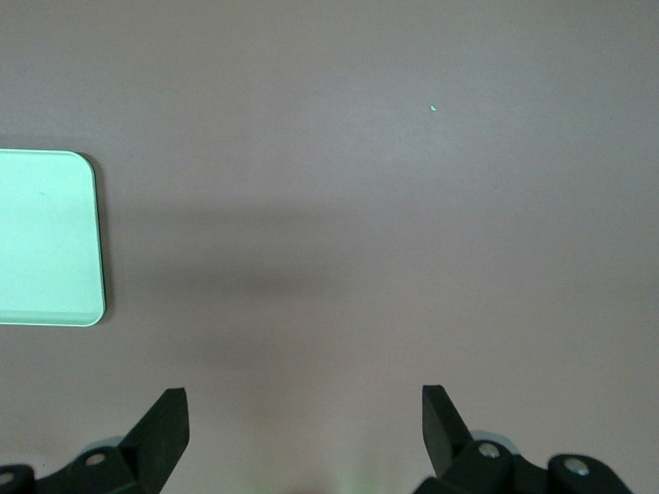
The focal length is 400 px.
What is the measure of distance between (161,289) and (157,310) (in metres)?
0.04

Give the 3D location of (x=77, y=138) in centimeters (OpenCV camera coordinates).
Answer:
(-36.2, -15.7, 56.2)

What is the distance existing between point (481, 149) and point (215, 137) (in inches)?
14.68

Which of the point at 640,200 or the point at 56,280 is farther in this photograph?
the point at 56,280

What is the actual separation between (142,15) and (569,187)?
0.64m

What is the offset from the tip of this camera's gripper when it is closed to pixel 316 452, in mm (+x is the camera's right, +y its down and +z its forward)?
(-15, 284, 504)

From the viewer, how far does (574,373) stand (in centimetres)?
62.8

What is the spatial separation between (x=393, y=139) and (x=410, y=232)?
13.4 centimetres

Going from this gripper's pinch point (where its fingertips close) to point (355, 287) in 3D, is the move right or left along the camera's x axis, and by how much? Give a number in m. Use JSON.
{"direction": "right", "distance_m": 0.046}

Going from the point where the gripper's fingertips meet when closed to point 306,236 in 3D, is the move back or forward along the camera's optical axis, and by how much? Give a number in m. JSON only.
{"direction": "forward", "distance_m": 0.423}

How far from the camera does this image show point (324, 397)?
2.116 ft

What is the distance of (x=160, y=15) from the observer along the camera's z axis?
0.53 m

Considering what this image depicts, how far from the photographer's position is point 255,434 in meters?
0.66

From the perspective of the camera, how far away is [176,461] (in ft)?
0.44

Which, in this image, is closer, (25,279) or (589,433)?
(25,279)

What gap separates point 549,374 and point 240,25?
690 mm

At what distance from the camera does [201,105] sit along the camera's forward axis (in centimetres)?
55.0

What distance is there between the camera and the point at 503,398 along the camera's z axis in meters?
0.64

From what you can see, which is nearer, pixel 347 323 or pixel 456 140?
pixel 456 140

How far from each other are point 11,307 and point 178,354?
0.877 ft

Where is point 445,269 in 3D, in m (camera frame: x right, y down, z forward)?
(0.169, 0.031, 0.594)

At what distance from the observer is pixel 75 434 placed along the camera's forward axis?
0.67 meters

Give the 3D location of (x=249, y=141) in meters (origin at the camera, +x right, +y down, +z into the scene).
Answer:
(-0.116, -0.151, 0.559)

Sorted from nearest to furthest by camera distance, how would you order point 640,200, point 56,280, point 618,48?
point 618,48 → point 640,200 → point 56,280

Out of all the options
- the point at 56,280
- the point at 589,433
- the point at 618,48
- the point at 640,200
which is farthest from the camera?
the point at 589,433

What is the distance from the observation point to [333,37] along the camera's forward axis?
0.53 meters

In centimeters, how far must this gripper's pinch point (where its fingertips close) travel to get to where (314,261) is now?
43.4
